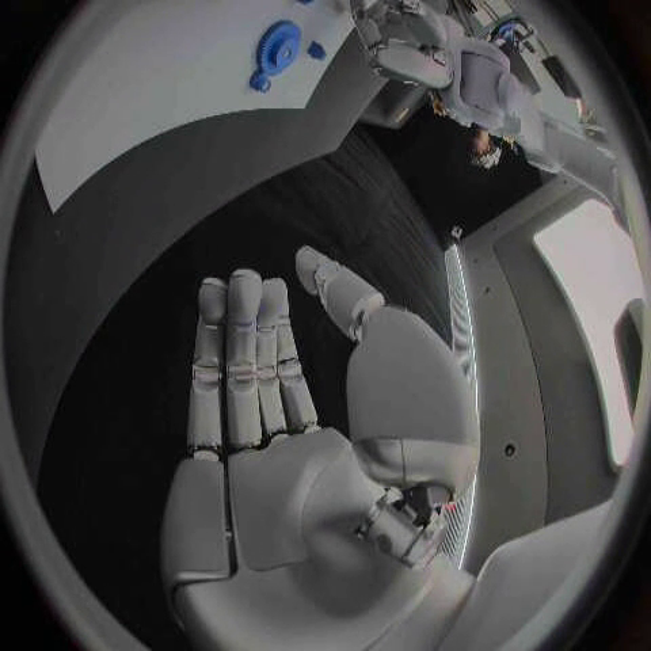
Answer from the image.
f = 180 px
Which lies at the greater depth: the surface at x=269, y=170 or the surface at x=254, y=148?

The surface at x=269, y=170 is further.

Which of these is closer to the viewer: the surface at x=209, y=189 or the surface at x=396, y=153?

The surface at x=209, y=189 sits closer.

depth check: the surface at x=446, y=152 vs the surface at x=478, y=255, which is farther

The surface at x=478, y=255 is farther.

Let me know whether the surface at x=453, y=166 is farther from the camera than 400 cm.

no

Distance from the surface at x=254, y=148 to the surface at x=396, y=153?

Straight line: 275 cm.

